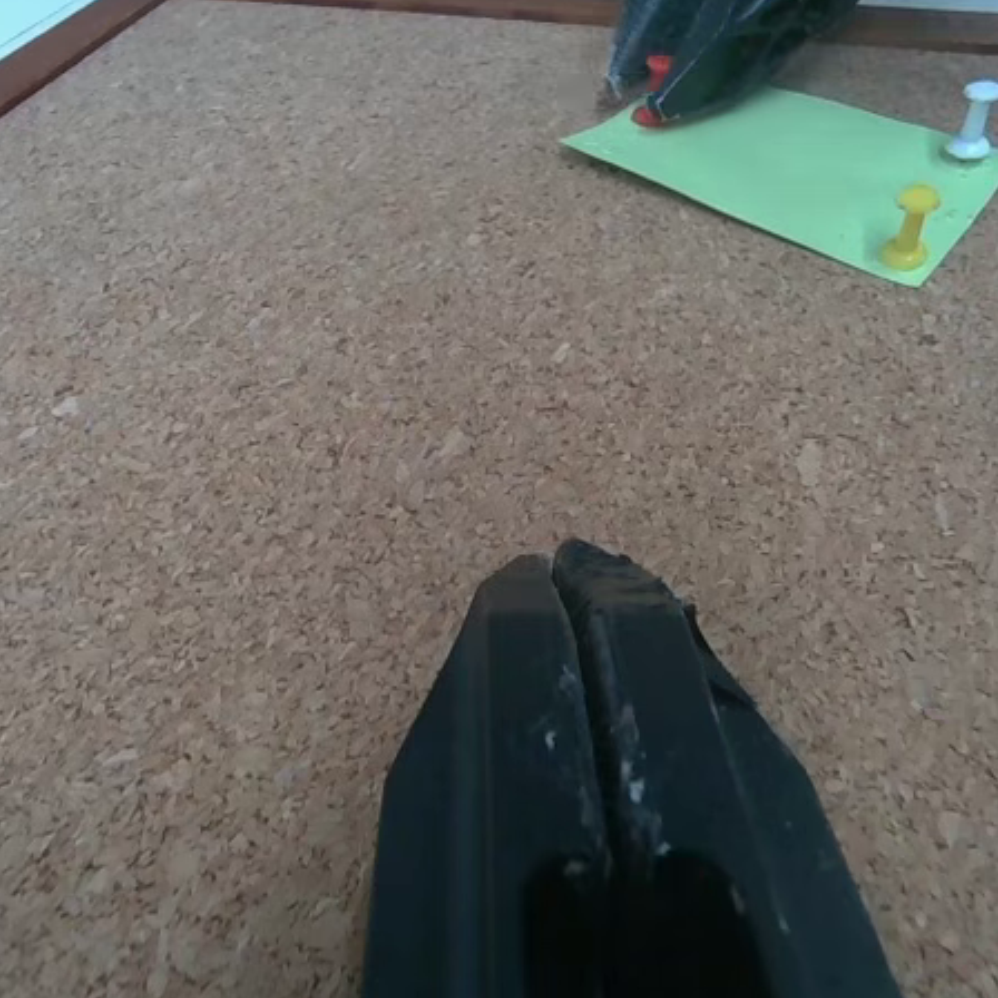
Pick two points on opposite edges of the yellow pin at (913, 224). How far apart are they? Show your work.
Actual size: about 1.4 cm
Edge pixels: (899, 267), (926, 185)
Size in the image = sqrt((926 - 899)^2 + (267 - 185)^2) = 86 px
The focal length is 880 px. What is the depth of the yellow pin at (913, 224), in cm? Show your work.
Depth = focal length * actual size / size in the image = 880 * 1.4 / 86 = 14.3 cm
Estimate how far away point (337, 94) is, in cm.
20.4
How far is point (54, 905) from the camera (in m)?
0.089
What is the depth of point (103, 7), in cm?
24.5
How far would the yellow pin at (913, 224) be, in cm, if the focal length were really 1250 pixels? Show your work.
Depth = focal length * actual size / size in the image = 1250 * 1.4 / 86 = 20.3 cm
